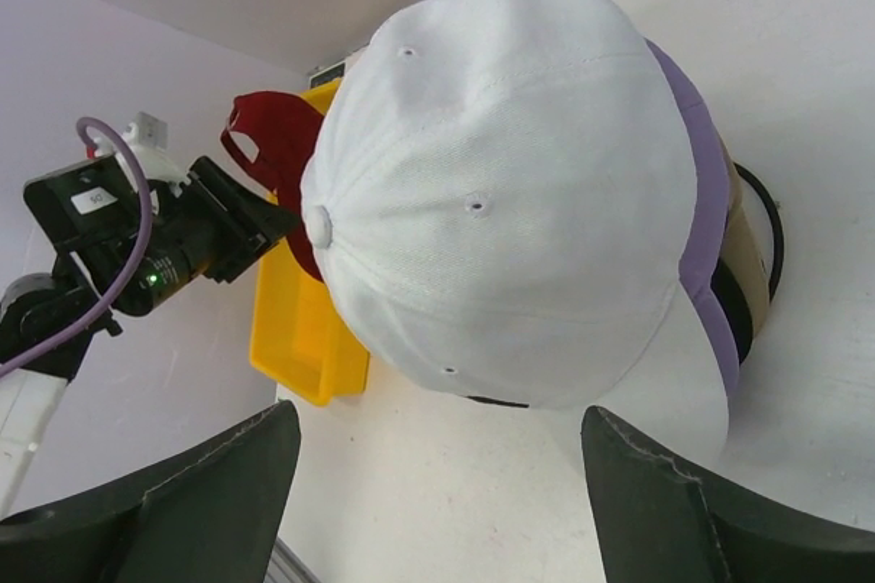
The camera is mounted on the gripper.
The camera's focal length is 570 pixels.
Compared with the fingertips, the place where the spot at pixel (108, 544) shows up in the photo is lower.
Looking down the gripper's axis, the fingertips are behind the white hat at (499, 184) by 0.077 m.
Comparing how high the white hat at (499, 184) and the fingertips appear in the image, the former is higher.
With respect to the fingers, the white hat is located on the right.
